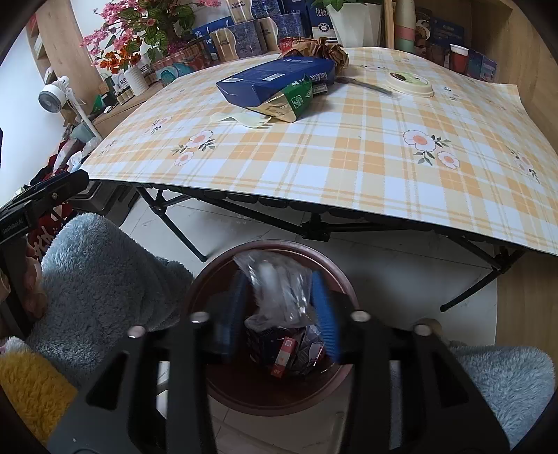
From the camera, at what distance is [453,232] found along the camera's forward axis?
12.5 cm

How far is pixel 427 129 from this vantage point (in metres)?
0.190

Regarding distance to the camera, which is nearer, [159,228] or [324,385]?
[324,385]

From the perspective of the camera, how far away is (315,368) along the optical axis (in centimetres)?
39.1

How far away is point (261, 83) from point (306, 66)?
0.082 meters

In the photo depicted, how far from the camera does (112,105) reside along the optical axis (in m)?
1.055

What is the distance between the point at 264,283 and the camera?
4.68 inches

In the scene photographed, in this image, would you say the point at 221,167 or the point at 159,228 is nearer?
the point at 221,167

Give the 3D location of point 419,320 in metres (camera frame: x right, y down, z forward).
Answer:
(0.406, 0.279, 0.480)

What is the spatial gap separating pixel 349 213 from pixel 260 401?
266mm

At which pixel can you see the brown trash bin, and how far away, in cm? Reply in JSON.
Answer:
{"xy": [216, 380], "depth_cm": 23.8}

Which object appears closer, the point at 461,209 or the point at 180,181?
the point at 461,209

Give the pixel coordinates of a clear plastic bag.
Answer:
(275,286)

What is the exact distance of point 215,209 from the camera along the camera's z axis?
85.8 centimetres

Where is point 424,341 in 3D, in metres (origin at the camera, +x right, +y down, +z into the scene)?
(0.053, 0.043, 0.057)

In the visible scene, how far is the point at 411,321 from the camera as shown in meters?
0.485

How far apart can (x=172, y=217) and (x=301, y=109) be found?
838mm

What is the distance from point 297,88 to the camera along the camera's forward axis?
8.09 inches

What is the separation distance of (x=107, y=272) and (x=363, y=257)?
64.6 cm
